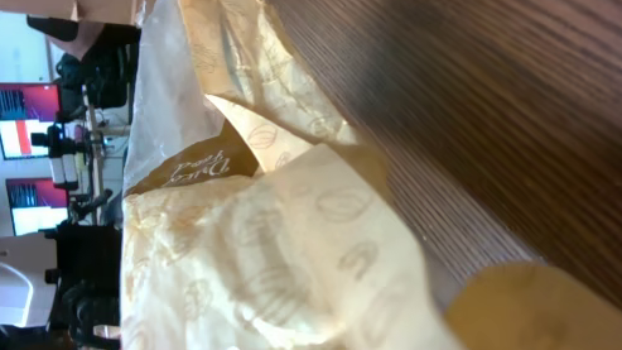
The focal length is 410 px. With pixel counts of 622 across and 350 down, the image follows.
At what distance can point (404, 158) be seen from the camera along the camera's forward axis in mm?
203

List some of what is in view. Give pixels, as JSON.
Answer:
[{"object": "crinkled bag", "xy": [268, 273]}]

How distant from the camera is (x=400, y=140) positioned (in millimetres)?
204

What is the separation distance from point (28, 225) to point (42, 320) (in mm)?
3295

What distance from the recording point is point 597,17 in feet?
0.412

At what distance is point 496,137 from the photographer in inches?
6.26

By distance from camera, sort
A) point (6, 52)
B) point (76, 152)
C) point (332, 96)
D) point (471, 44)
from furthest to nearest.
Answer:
1. point (6, 52)
2. point (76, 152)
3. point (332, 96)
4. point (471, 44)

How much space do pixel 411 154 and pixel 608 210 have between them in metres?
0.085

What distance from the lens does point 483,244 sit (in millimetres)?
168

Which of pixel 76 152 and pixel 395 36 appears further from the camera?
pixel 76 152

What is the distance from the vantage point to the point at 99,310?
0.347 meters

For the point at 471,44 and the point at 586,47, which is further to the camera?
the point at 471,44

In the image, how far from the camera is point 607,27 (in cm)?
12.4

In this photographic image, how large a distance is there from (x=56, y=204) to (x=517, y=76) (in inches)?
138.49

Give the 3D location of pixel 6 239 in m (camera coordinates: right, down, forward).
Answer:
(-0.249, 0.053, 0.327)

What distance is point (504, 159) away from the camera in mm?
157

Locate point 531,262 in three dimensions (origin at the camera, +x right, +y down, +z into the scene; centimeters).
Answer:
(8.1, 3.2, 15.1)

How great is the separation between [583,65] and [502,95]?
0.029 m
